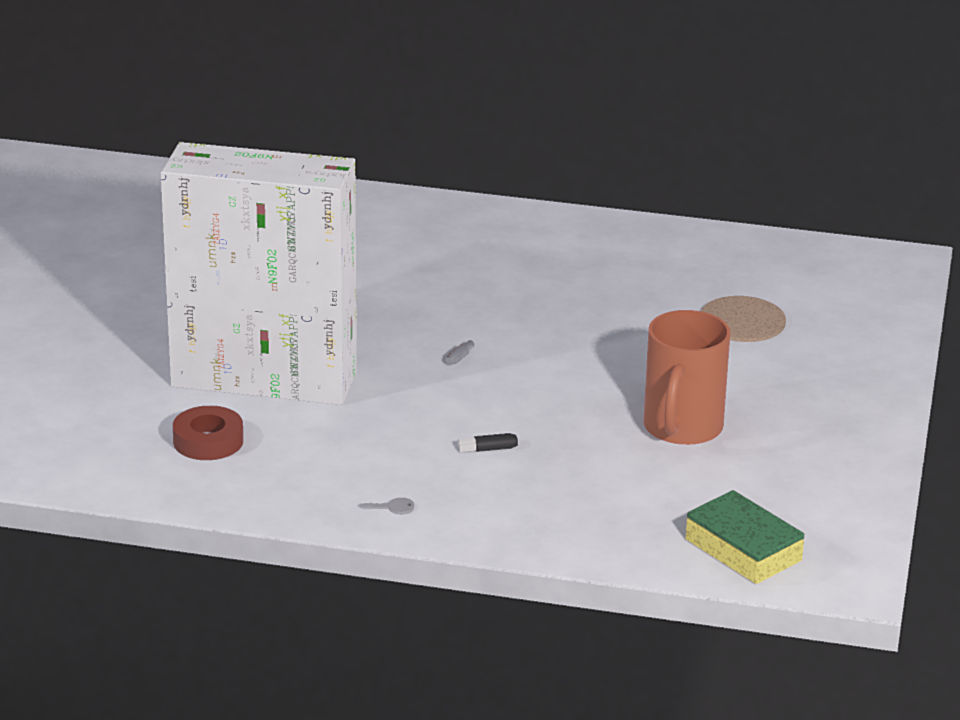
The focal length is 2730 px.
| the sponge at (745, 536) depth from viewpoint | 7.6ft. |
| the mug at (686, 376) camera depth | 8.1ft. |
| dist the box at (260, 272) to the mug at (686, 376) | 1.3ft. |
| the plug at (488, 442) depth value | 8.1ft. |
